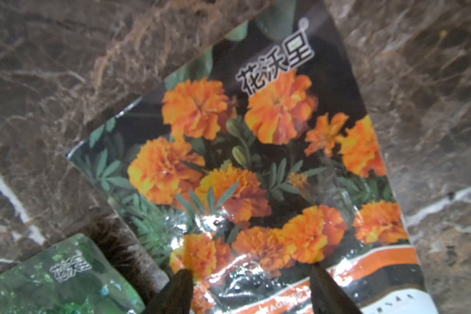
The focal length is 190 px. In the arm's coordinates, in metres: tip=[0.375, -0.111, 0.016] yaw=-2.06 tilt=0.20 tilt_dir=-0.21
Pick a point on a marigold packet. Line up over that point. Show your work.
Marigold packet: at (273, 177)
Where the gripper would land: (251, 278)
Error right in the image ≈ 0.009 m
Error up in the image ≈ 0.050 m
Image right, in the arm's axes = (cos(yaw), sin(yaw)) = (cos(-2.06), sin(-2.06)) = (-0.470, -0.883)
Image up, in the arm's axes = (-sin(yaw), cos(yaw)) = (0.883, -0.470)
Move = error right × image right + error up × image up = 0.009 × (-0.470, -0.883) + 0.050 × (0.883, -0.470) = (0.040, -0.031) m
Goal = tip + move = (0.375, -0.111) + (0.040, -0.031) = (0.415, -0.142) m
Distance to move = √(0.040² + (-0.031)²) = 0.051 m
Lined up before moving (within 0.02 m)? 0.051 ≥ 0.02, so no
